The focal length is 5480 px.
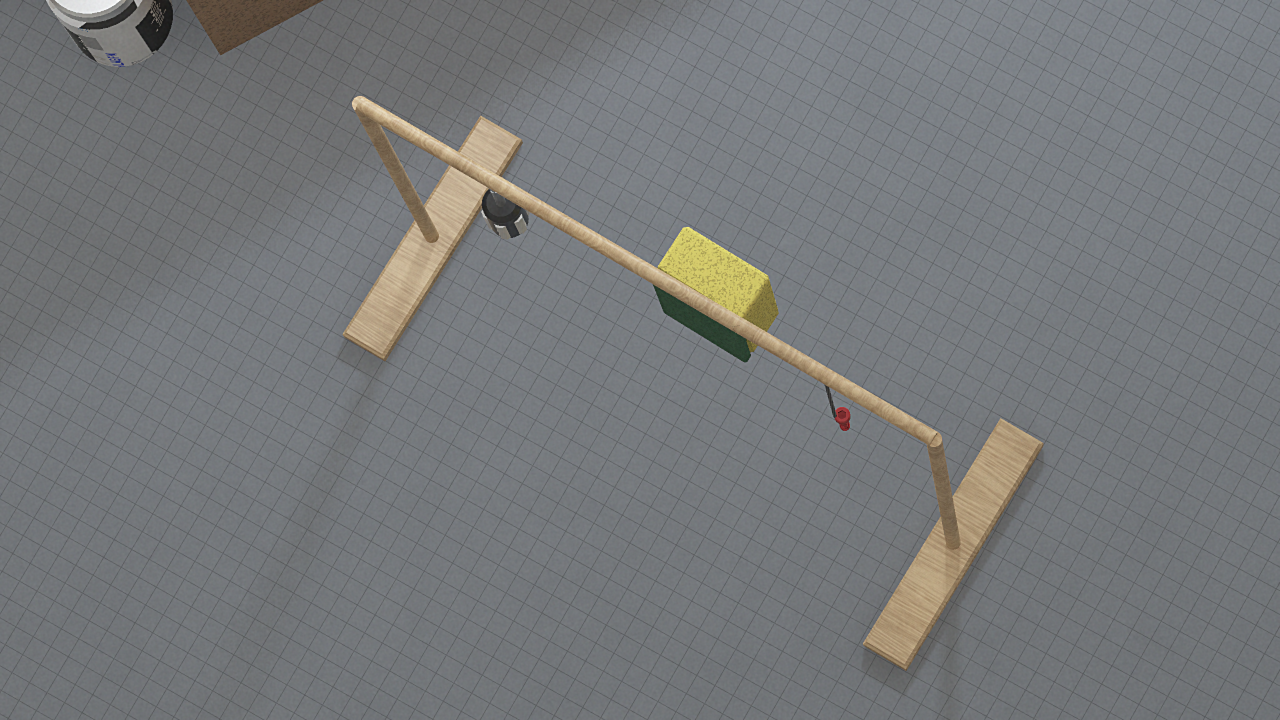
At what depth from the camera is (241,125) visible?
339.0 cm

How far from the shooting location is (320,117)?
11.111ft

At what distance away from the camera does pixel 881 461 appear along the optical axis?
3310mm

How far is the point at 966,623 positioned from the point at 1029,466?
10.2 centimetres

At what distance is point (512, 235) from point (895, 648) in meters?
0.364

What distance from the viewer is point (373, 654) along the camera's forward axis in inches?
130.42

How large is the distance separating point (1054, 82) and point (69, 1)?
601mm

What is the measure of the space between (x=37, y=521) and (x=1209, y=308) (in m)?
0.725

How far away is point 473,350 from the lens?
334.7 centimetres

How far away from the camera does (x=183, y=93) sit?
3.398 m

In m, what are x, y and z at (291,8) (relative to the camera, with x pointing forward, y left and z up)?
(3.387, 0.215, 0.217)

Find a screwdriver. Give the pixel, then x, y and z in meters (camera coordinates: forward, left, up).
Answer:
(504, 215), at (3.090, 0.076, 0.081)

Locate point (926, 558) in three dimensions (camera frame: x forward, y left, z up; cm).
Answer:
(328.3, -17.2, -11.9)

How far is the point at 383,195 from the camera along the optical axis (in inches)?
132.78

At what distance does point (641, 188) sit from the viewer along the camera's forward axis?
11.020 ft
